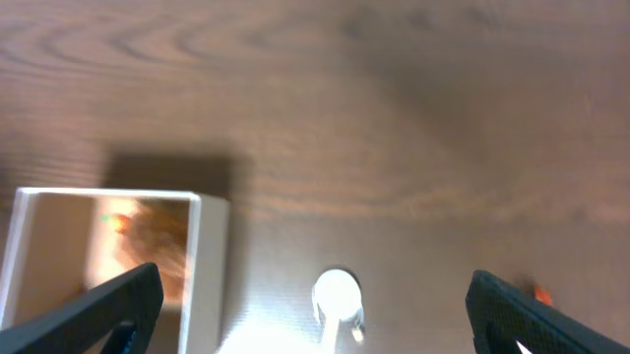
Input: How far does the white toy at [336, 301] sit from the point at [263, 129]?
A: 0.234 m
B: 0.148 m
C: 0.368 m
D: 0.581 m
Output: A
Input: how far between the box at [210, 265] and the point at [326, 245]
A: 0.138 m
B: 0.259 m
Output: A
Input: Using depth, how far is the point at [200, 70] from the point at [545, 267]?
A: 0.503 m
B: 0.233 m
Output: A
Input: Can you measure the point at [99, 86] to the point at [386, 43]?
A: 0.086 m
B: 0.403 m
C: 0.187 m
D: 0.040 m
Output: B
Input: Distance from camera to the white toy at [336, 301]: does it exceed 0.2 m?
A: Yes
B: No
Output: A
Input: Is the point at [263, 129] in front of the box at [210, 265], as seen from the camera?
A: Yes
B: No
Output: B
